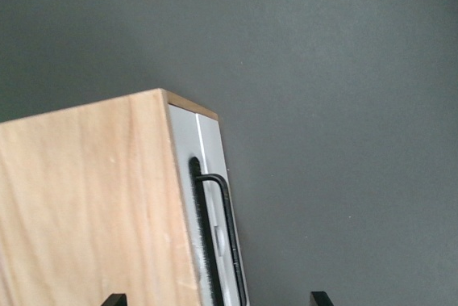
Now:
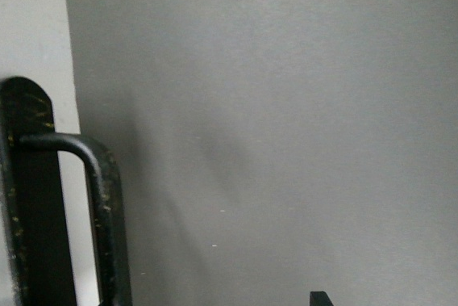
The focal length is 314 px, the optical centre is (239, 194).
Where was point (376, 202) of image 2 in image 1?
[446, 186]
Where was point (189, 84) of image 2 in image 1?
[331, 127]
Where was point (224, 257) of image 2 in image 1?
[355, 225]
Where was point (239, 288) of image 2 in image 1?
[365, 243]
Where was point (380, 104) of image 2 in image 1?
[445, 130]
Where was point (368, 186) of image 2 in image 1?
[441, 177]
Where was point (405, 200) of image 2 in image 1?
out of view
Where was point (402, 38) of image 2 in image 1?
[457, 93]
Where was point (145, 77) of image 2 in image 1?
[305, 125]
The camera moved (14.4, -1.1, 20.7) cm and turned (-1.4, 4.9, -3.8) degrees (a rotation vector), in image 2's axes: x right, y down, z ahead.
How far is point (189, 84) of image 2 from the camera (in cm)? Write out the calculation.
Match in image 1: (331, 127)
Lens distortion: small
Corrected for the turn = (331, 127) rotated by (1.4, -4.9, 3.8) degrees = (307, 126)
Parallax in x = 307 - 189 = 118 px
Pixels from centre = 307 - 239 = 68 px
Depth = (focal length × move right - pixels from centre × move ahead) / parallax = (314 × 14.4 - 68 × 20.7) / 118 = (4521.6 - 1407.6) / 118 = 3114 / 118 = 26.4 cm
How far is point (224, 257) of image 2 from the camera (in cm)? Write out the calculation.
Match in image 1: (355, 225)
Lens distortion: small
Corrected for the turn = (355, 225) rotated by (1.4, -4.9, 3.8) degrees = (323, 223)
Parallax in x = 323 - 224 = 99 px
Pixels from centre = 323 - 239 = 84 px
Depth = (focal length × move right - pixels from centre × move ahead) / parallax = (314 × 14.4 - 84 × 20.7) / 99 = (4521.6 - 1738.8) / 99 = 2782.8 / 99 = 28.1 cm
